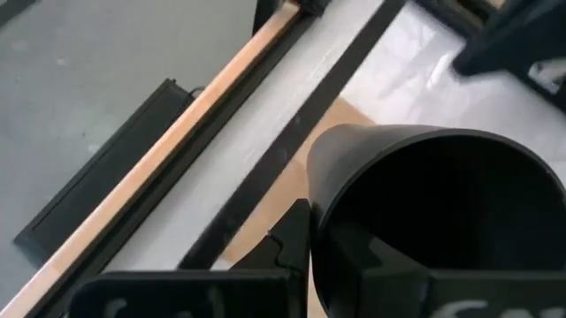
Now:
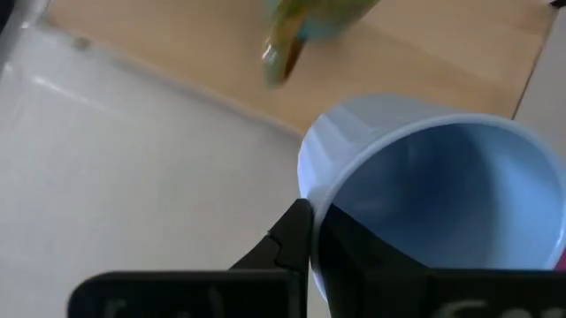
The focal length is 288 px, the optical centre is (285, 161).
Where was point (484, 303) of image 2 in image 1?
on the gripper
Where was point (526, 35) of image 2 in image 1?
out of view
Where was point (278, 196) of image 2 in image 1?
out of view
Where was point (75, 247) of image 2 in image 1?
out of view
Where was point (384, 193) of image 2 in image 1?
out of view
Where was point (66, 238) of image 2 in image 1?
out of view
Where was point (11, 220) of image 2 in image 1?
out of view
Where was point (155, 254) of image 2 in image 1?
out of view
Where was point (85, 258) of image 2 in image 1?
out of view
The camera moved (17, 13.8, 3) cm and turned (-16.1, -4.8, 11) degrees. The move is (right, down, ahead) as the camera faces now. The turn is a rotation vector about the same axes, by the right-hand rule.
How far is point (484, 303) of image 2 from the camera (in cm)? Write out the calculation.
In image 1: it moves with the camera, so can't triangulate
Estimated depth ≈ 3.5 cm
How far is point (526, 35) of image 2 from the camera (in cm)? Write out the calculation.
In image 1: out of view, so can't triangulate
Estimated depth ≈ 31.5 cm
